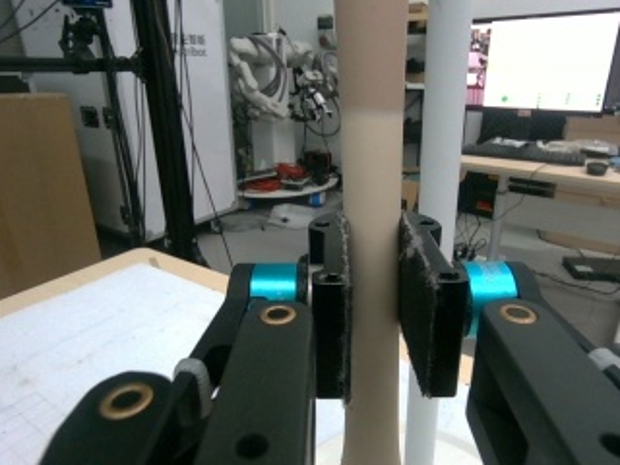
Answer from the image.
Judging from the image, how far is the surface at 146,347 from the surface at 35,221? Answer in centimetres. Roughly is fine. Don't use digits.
one hundred forty-seven centimetres
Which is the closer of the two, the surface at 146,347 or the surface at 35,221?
the surface at 146,347
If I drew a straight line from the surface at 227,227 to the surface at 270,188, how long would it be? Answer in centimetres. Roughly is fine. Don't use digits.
fifty centimetres
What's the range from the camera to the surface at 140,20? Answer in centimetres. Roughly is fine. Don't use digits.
one hundred thirty-two centimetres
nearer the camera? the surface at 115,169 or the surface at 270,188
the surface at 115,169
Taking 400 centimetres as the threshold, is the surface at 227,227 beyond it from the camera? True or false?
false
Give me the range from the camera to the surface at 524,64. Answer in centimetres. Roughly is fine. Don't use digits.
one hundred sixty-seven centimetres
